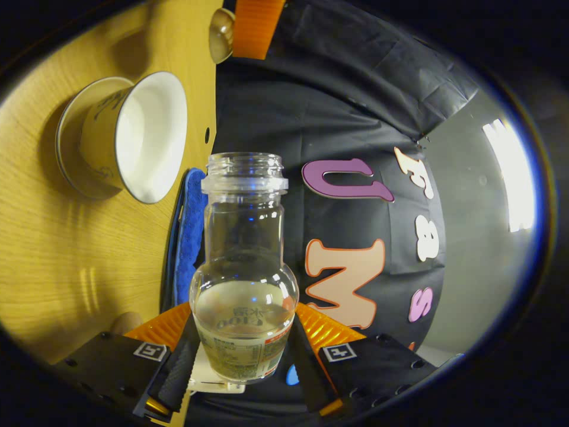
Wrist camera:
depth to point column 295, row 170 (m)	0.719
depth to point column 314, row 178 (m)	0.707
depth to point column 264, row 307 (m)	0.084
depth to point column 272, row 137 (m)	0.758
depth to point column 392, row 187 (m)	0.823
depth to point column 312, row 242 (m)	0.605
